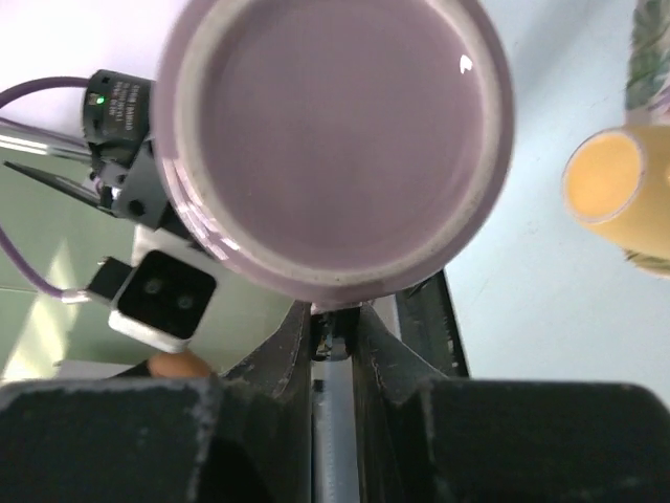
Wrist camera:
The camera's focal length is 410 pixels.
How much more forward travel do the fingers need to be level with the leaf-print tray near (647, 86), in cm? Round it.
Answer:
23 cm
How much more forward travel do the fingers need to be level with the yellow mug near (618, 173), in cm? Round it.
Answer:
10 cm
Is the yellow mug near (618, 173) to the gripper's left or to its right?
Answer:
right
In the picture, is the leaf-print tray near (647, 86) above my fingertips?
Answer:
yes
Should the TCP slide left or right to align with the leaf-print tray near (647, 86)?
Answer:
right
